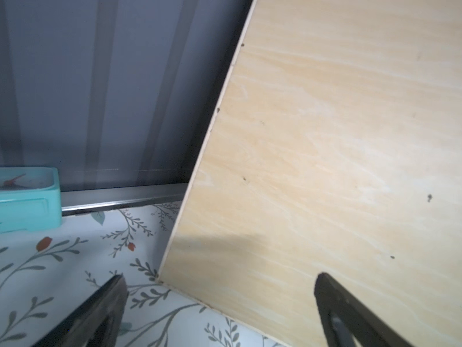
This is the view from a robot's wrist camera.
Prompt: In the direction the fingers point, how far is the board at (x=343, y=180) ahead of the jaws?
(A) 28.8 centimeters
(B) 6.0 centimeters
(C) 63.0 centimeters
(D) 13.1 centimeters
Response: B

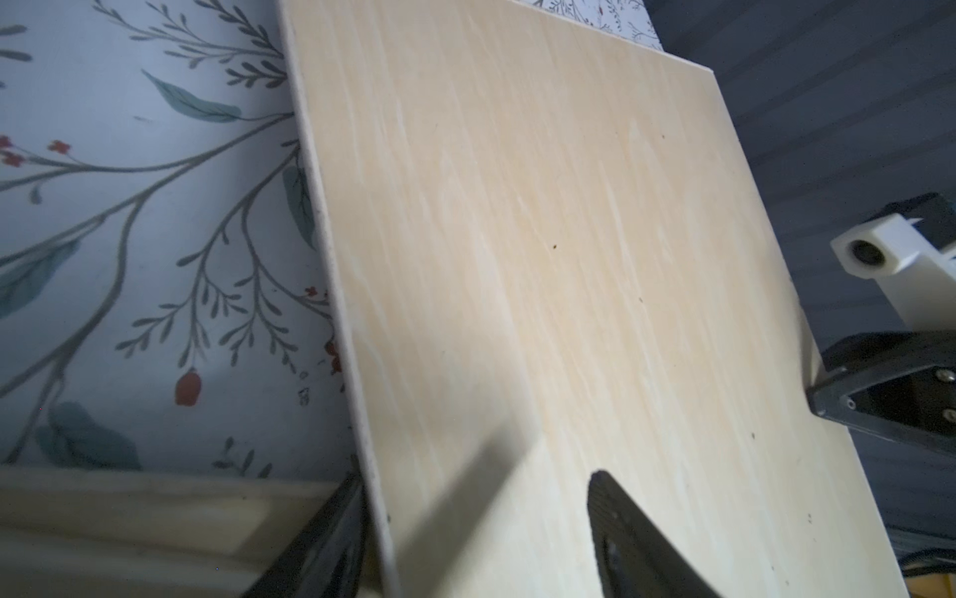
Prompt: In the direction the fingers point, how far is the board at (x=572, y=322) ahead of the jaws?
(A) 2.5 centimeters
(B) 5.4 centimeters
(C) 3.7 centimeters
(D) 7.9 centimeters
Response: B

